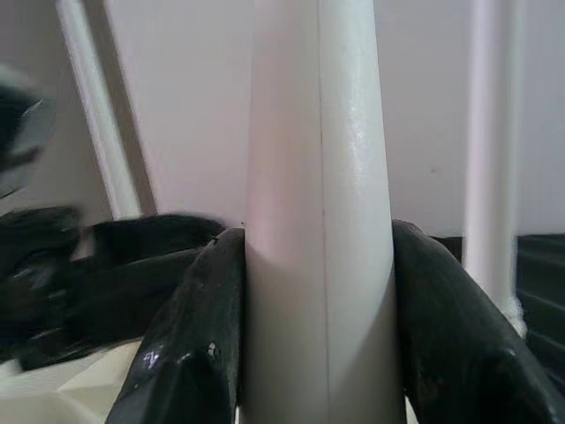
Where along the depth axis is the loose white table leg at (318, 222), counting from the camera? 71 millimeters.
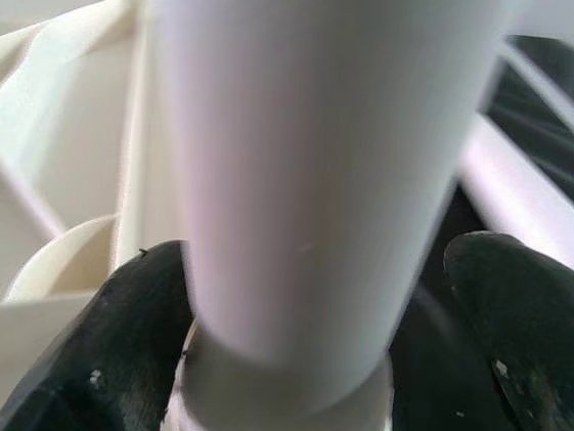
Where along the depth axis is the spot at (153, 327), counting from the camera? 68 millimeters.
